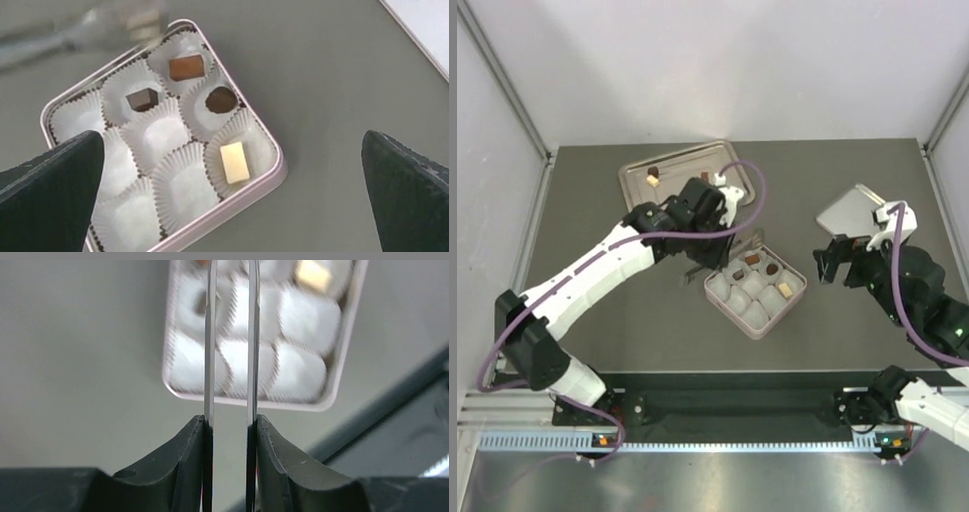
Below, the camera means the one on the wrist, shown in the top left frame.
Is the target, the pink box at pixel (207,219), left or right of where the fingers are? left
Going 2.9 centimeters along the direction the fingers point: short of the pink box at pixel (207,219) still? yes
